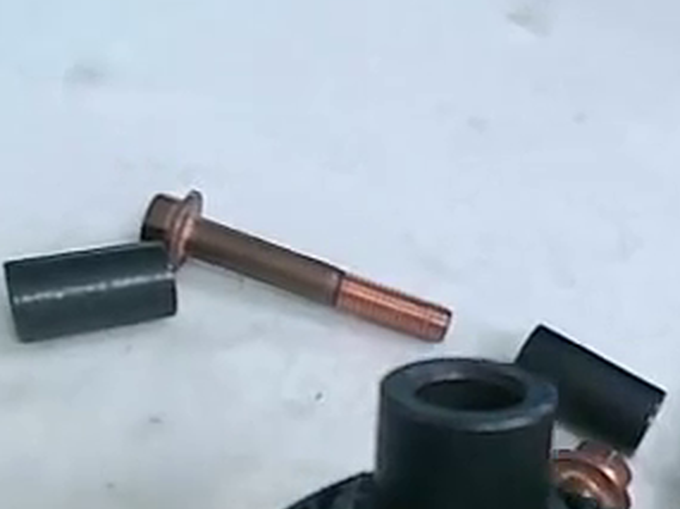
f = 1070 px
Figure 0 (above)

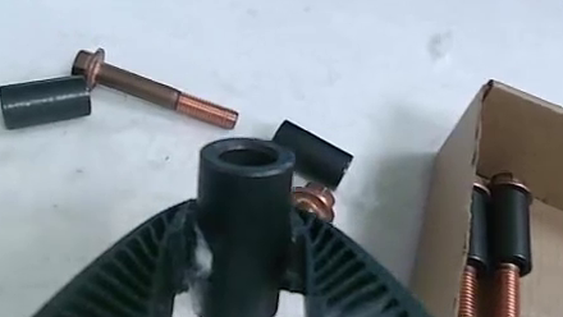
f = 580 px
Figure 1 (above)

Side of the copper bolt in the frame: left.
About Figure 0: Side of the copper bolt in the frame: left.
